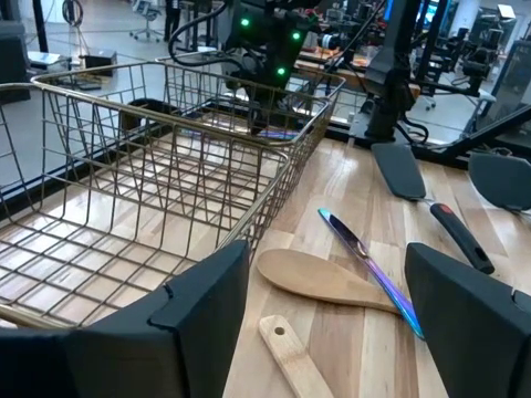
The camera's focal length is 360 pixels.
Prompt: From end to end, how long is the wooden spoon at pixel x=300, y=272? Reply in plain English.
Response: My estimate is 13.9 centimetres.

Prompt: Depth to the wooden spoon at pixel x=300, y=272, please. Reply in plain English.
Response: Looks like 35.9 centimetres.

